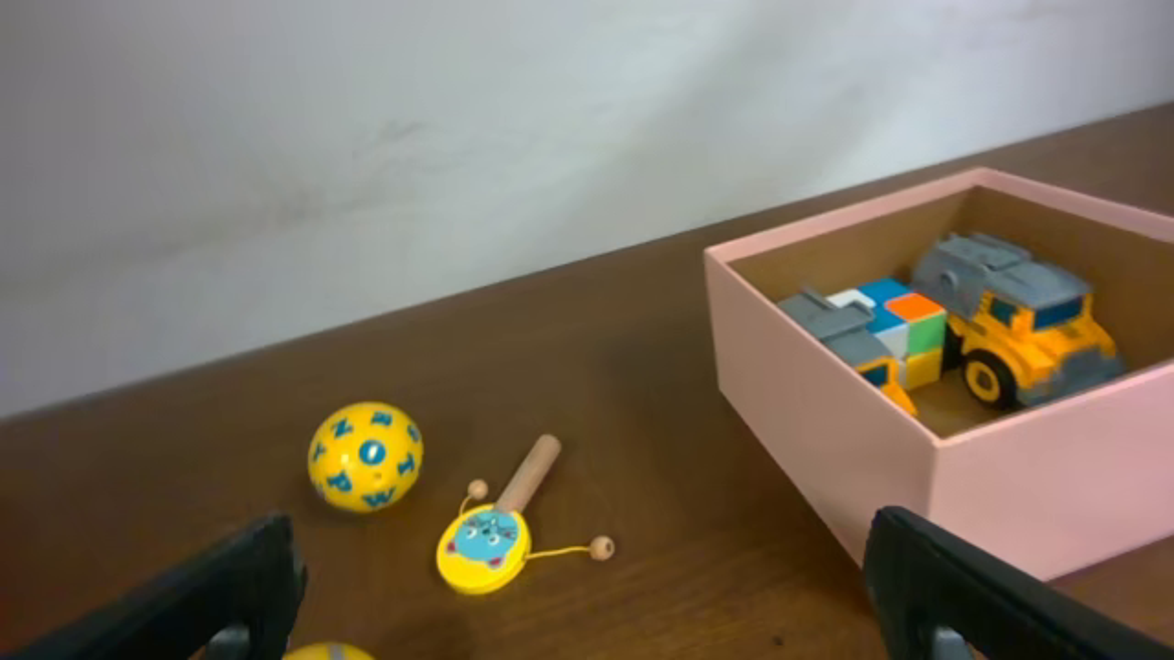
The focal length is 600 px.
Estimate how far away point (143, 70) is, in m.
0.490
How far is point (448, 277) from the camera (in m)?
0.616
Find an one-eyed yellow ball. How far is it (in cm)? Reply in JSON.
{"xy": [369, 440], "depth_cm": 33.7}
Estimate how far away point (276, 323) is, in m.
0.603
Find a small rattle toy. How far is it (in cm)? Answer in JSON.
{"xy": [483, 550], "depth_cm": 30.9}
